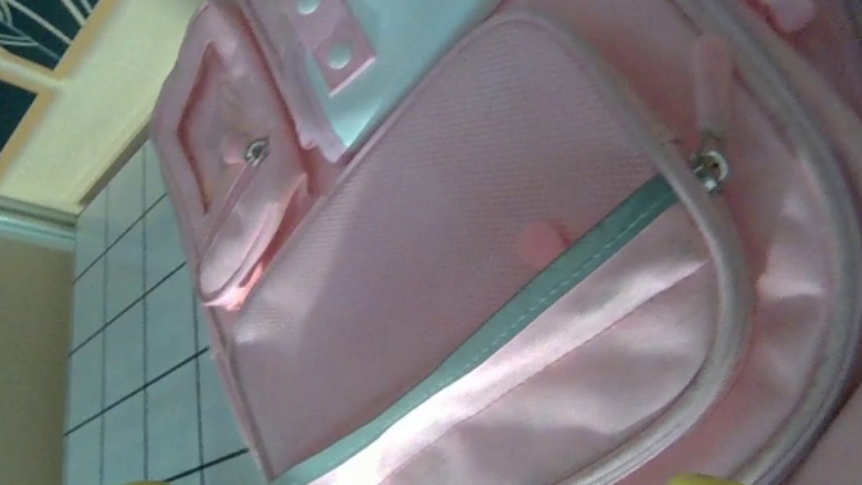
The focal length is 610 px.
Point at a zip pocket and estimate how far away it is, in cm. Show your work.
Position in the image: (385, 285)
Opposite edges: (341, 183), (610, 481)
Size in the image = sqrt((610 - 341)^2 + (481 - 183)^2) = 401 px
True size: about 15.2 cm
Distance from the camera = focal length * true size / size in the image = 610 * 15.2 / 401 = 23.1 cm
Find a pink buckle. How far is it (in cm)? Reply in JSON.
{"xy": [329, 29], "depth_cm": 25.8}
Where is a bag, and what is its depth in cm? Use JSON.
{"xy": [532, 185], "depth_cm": 19.7}
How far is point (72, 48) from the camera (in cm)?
61.1
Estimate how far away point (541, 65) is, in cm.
20.1
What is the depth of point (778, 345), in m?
0.167
